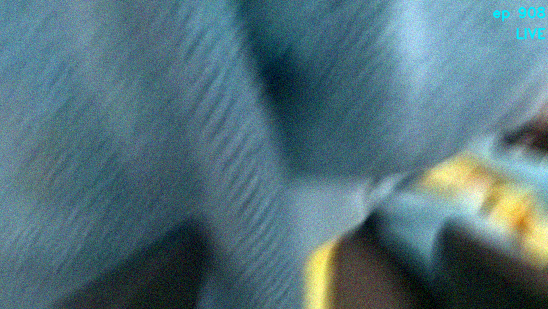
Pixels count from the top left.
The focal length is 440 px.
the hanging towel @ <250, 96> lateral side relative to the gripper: Left
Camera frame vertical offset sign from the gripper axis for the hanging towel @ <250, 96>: Up
